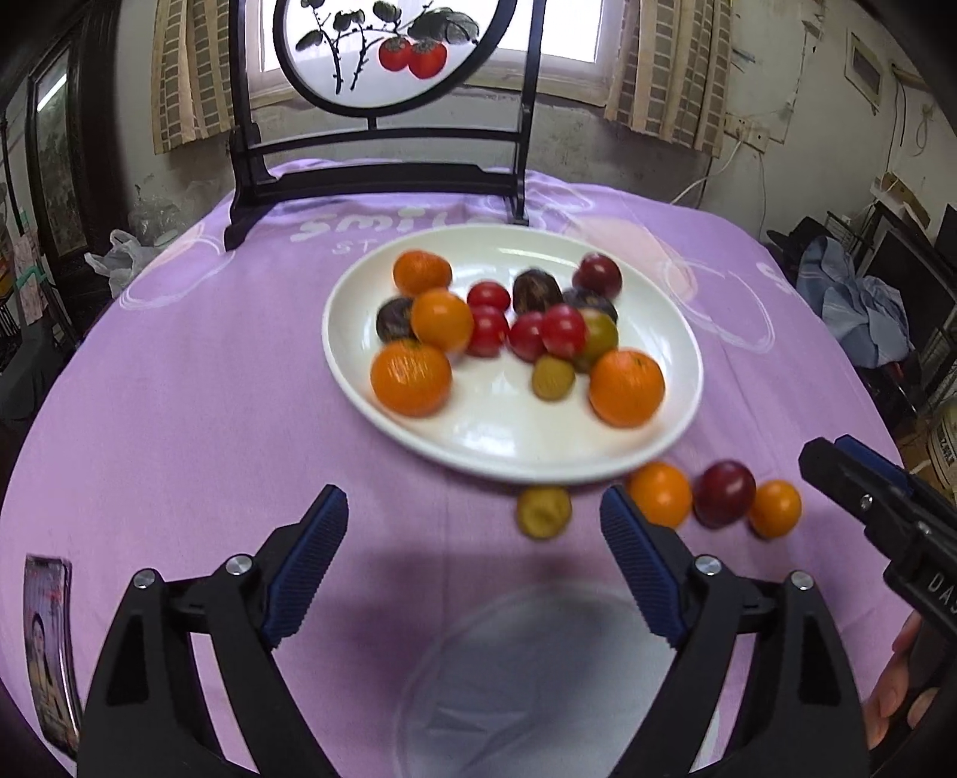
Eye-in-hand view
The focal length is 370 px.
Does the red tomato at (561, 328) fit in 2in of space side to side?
yes
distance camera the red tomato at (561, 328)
~7.6in
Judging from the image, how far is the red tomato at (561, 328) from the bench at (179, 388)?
~10.4in
